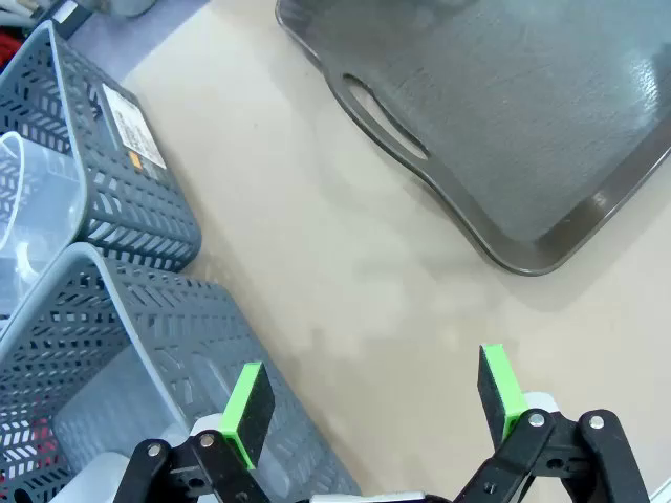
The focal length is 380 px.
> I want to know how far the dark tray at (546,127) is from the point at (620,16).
About 15.7 cm
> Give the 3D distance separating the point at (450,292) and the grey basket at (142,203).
About 20.2 cm
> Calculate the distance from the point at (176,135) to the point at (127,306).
About 20.4 cm
